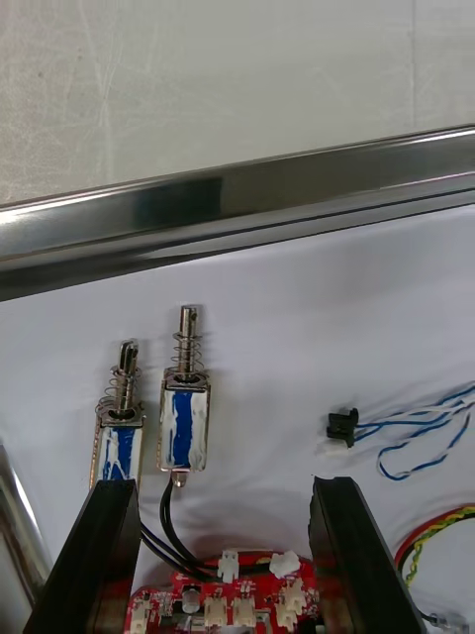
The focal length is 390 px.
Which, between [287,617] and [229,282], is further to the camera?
[287,617]

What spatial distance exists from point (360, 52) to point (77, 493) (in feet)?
0.568

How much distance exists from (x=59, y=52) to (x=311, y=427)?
0.470 ft

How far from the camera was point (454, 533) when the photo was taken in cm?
17.0

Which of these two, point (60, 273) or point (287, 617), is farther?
point (287, 617)

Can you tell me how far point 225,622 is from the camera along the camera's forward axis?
142 millimetres

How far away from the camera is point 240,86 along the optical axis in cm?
11.3

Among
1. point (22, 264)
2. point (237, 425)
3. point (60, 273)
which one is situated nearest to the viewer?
point (22, 264)

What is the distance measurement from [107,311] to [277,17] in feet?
0.326

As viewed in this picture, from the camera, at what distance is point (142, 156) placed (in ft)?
0.376

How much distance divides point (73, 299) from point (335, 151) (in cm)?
8.5

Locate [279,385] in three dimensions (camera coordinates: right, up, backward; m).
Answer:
(0.018, -0.028, -0.138)

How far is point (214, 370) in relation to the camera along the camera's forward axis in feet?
0.436

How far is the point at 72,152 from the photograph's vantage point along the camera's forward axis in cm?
11.2

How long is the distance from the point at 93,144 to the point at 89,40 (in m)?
0.027

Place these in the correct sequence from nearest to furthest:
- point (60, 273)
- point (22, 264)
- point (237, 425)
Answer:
point (22, 264) < point (60, 273) < point (237, 425)

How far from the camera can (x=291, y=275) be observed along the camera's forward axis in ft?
0.418

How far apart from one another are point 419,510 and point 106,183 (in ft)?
0.580

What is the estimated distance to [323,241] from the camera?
126mm

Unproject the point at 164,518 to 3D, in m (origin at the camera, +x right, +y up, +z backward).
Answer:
(-0.023, -0.077, -0.142)

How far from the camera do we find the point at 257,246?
0.123m

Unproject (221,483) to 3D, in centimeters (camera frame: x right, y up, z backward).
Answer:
(-0.3, -6.7, -14.6)

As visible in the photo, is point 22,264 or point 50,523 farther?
point 50,523
